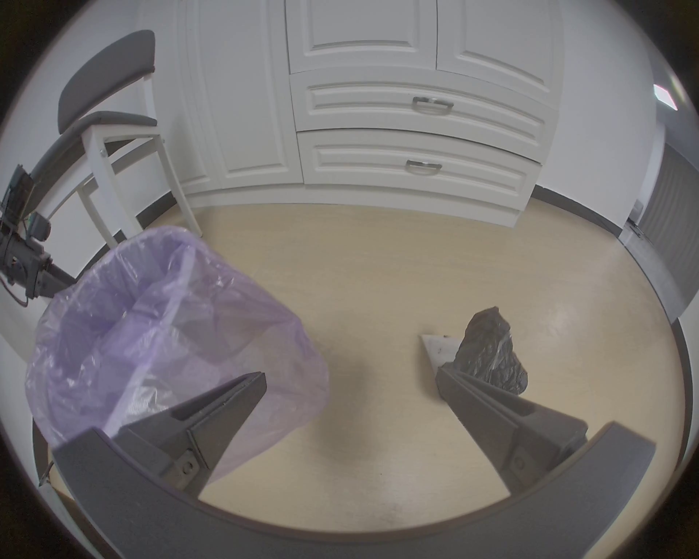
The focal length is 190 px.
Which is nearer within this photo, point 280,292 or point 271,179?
point 280,292

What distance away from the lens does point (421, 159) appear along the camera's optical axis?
1.585ft

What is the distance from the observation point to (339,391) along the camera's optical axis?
10.13 inches

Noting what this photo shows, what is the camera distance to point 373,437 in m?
0.211

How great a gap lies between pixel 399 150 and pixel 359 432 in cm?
66.2

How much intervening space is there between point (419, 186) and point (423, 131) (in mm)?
173

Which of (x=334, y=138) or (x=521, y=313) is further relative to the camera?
(x=334, y=138)

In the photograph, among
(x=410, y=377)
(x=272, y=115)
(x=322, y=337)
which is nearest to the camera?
(x=410, y=377)

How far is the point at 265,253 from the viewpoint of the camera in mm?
489

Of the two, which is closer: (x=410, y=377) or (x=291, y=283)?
(x=410, y=377)

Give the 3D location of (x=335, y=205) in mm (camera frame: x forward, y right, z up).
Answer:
(669, -50, 277)

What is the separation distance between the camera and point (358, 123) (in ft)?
1.439

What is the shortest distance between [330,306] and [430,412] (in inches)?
9.85

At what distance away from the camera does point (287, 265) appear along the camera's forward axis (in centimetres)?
45.0

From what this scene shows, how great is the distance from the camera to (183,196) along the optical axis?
45.7 centimetres

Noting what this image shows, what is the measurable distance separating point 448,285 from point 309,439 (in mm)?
390

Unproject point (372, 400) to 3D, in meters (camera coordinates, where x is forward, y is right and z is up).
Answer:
(0.246, 0.035, -0.175)

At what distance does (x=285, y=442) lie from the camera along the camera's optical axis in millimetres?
205

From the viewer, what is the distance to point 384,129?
0.442 m

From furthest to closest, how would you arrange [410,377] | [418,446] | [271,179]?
[271,179], [410,377], [418,446]

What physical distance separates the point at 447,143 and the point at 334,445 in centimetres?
71.8

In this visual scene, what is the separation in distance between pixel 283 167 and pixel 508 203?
31.13 inches

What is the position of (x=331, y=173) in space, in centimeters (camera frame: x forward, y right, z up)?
(57.6, -5.7, 35.4)
